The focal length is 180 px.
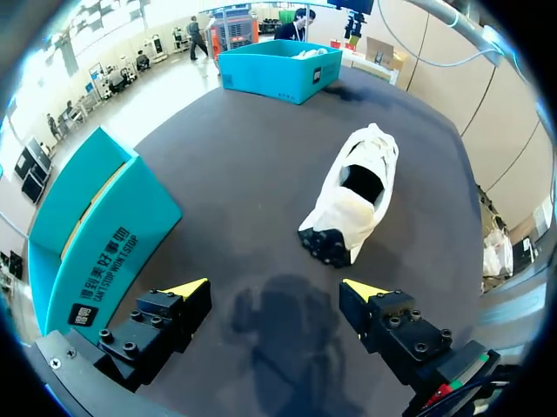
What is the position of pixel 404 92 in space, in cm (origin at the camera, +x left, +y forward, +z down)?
(-64.9, 61.3, -61.3)

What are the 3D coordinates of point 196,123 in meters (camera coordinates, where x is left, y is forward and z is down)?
(0.214, 0.415, -0.237)

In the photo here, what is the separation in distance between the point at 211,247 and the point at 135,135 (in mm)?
2759

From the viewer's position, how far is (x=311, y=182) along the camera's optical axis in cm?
31.4

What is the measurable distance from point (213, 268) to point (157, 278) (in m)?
0.101

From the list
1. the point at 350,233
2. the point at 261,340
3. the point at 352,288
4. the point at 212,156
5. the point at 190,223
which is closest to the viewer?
the point at 352,288

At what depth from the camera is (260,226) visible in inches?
10.82

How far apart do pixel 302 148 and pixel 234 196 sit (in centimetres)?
16.9

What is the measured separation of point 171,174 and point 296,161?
0.254 m

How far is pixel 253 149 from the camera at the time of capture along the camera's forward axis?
355 mm

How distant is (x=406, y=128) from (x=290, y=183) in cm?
45.7

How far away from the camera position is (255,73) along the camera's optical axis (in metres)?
0.417

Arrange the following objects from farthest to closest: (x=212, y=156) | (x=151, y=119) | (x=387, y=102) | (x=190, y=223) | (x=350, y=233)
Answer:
(x=151, y=119) → (x=387, y=102) → (x=212, y=156) → (x=190, y=223) → (x=350, y=233)

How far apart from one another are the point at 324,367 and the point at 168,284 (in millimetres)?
252

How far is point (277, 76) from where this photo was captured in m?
0.398

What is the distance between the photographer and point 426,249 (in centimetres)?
24.9

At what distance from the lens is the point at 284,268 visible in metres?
0.245

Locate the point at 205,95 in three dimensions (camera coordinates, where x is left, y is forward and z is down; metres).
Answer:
(0.241, 0.502, -0.399)

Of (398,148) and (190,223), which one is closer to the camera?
(190,223)

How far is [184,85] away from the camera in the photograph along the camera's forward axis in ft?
7.369

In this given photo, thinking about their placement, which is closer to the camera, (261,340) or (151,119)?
(261,340)

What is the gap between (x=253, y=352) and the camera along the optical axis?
0.188m

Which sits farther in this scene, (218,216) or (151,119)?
(151,119)
